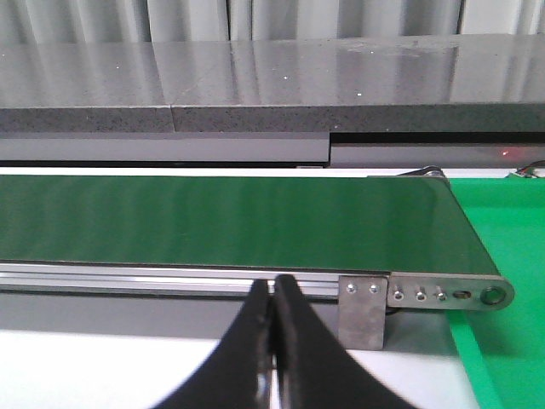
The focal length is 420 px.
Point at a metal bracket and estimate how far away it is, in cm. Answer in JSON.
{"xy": [362, 293], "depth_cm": 29.8}
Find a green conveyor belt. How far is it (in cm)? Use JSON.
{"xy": [502, 353], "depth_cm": 31.2}
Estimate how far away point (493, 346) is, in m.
0.318
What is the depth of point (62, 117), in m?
0.614
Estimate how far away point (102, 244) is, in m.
0.338
